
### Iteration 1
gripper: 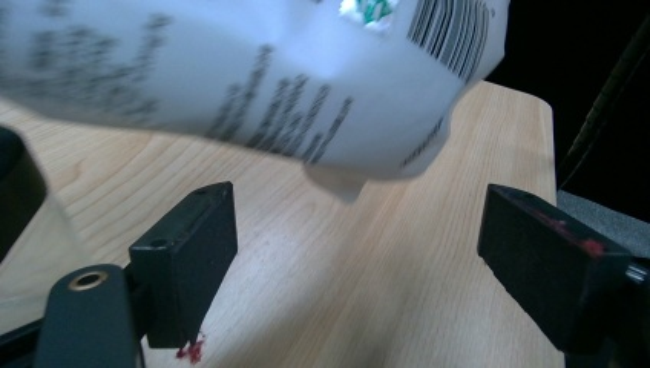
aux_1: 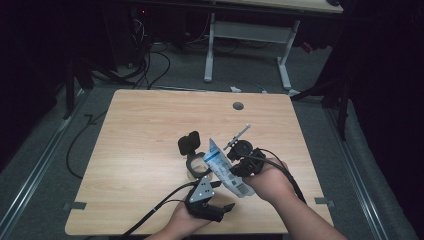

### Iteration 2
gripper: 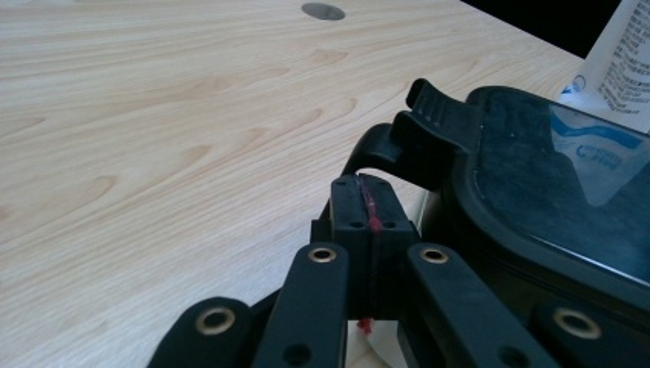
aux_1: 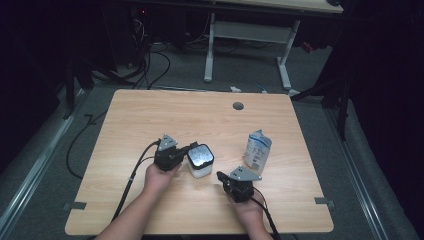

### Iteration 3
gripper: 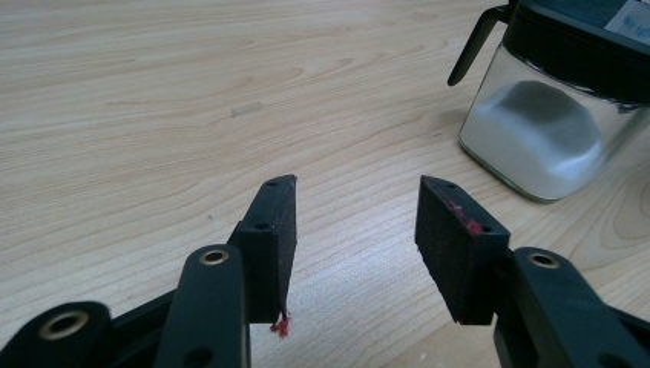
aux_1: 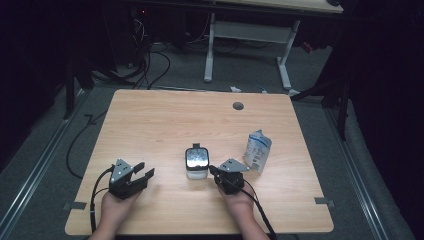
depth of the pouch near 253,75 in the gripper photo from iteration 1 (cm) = 6
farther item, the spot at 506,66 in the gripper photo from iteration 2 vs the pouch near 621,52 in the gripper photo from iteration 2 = spot at 506,66 in the gripper photo from iteration 2
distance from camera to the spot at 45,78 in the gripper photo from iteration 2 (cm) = 21
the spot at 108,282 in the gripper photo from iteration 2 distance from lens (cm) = 13
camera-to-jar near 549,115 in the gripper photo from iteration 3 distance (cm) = 16
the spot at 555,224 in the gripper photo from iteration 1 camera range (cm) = 7
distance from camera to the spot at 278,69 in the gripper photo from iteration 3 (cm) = 27
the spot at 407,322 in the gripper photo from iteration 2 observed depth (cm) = 8
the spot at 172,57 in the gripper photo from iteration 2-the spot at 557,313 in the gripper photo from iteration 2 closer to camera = spot at 557,313 in the gripper photo from iteration 2
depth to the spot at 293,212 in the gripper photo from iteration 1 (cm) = 18
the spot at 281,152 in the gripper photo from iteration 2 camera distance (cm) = 20
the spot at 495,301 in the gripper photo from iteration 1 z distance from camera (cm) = 16
